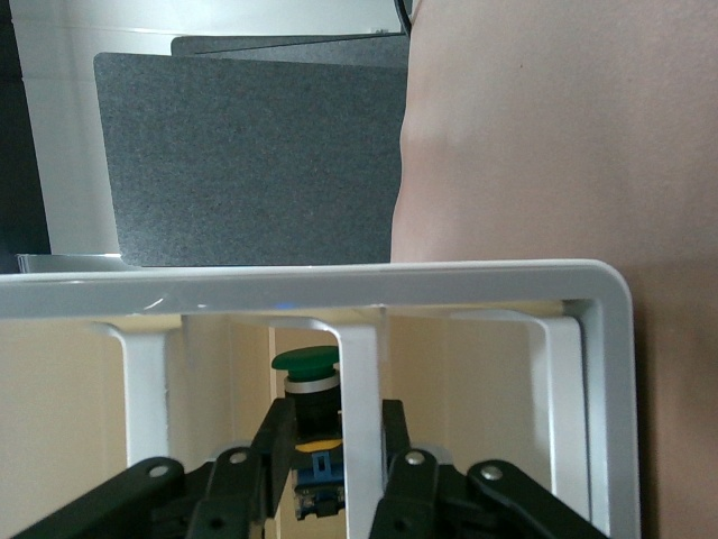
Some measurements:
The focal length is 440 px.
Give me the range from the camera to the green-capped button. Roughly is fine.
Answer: About 8 inches.
